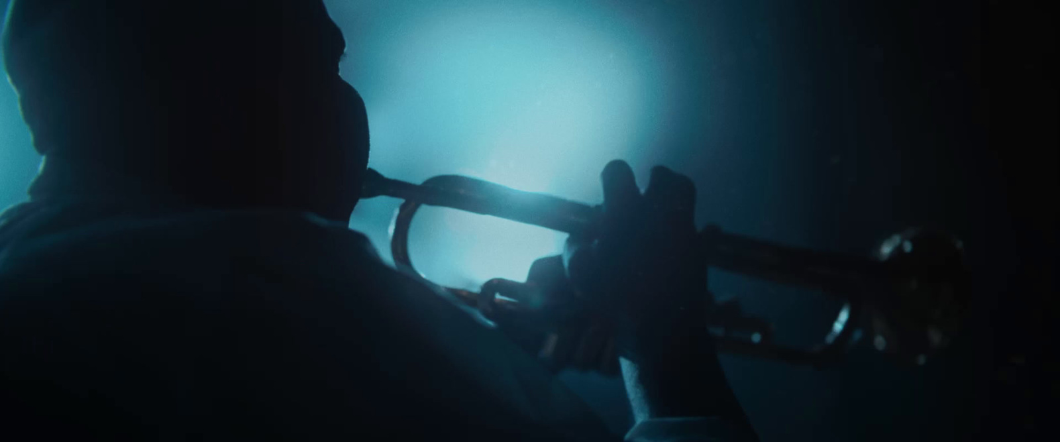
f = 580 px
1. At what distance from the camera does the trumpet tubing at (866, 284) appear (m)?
~0.461 m
